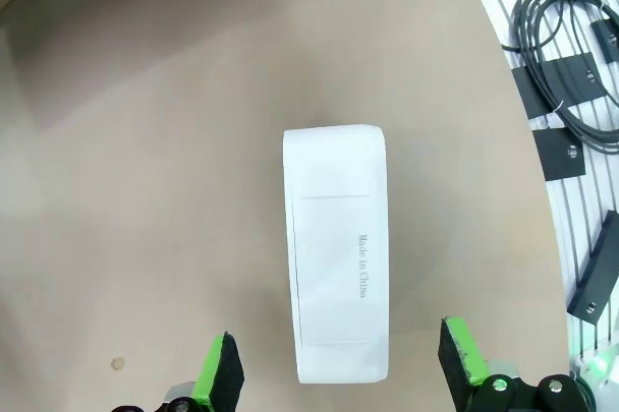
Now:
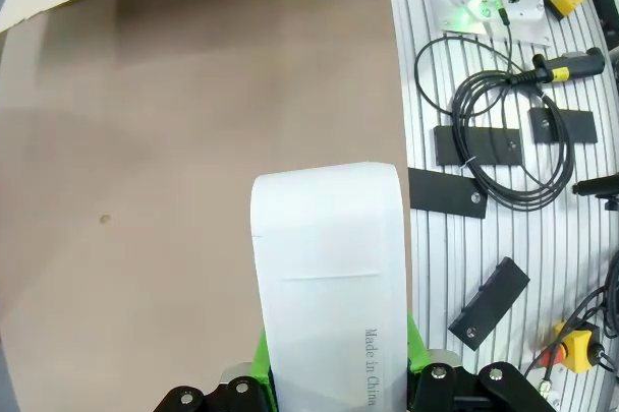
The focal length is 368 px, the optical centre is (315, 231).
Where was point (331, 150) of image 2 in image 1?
[429, 163]
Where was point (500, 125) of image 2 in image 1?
[571, 52]
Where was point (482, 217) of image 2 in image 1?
[582, 173]
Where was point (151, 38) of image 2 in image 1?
[73, 69]
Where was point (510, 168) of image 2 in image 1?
[593, 103]
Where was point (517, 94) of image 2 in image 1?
[573, 7]
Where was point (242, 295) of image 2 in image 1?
[354, 404]
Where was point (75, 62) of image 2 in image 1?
out of view
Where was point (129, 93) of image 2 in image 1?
[72, 167]
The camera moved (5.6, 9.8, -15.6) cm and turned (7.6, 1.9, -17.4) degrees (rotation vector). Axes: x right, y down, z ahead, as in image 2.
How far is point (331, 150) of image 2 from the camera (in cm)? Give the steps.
In image 1: (429, 163)
Lens distortion: small
Corrected for the turn = (429, 163) rotated by (-7.6, -1.9, 17.4) degrees = (422, 247)
Disparity in y = 247 - 150 = 97 px
Pixels from centre = 247 - 231 = 16 px
Depth = (focal length · move down - pixels from centre · move ahead) / disparity = (368 · 9.8 - 16 · (-15.6)) / 97 = (3606.4 - (-249.6)) / 97 = 3856 / 97 = 39.8 cm
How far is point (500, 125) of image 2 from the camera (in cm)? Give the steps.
In image 1: (571, 52)
Lens distortion: too large to triangulate
Depth ≈ 53.3 cm
